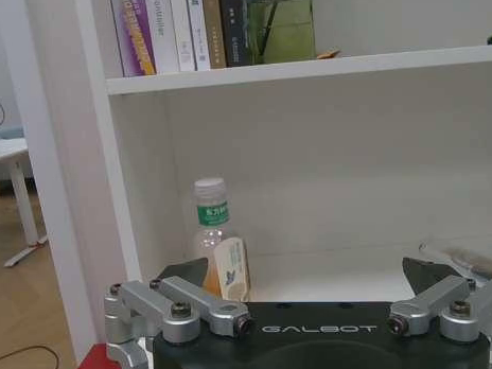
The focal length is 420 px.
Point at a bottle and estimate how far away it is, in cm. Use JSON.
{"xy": [215, 228], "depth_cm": 55.3}
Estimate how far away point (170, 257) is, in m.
0.673
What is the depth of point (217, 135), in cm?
74.0
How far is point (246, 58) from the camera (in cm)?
54.2
